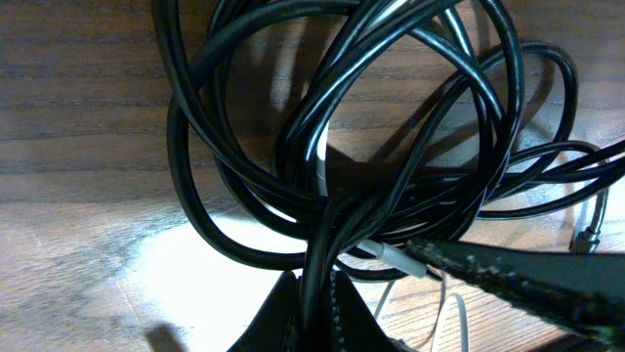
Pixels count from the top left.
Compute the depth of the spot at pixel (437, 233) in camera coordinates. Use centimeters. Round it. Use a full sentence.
The spot at pixel (437, 233) appears at a camera distance of 12 centimeters.
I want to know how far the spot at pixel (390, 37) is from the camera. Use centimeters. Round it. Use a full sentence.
The spot at pixel (390, 37) has a depth from the camera of 8 centimeters.
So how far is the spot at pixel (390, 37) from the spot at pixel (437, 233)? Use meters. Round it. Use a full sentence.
A string stretched from the spot at pixel (390, 37) to the spot at pixel (437, 233) would measure 0.07 meters.
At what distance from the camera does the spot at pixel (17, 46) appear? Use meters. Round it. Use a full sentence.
The estimated depth of the spot at pixel (17, 46) from the camera is 0.07 meters.
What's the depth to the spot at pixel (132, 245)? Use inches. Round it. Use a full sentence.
In this image, the depth of the spot at pixel (132, 245) is roughly 4 inches.
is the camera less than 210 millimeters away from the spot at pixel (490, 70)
Yes.
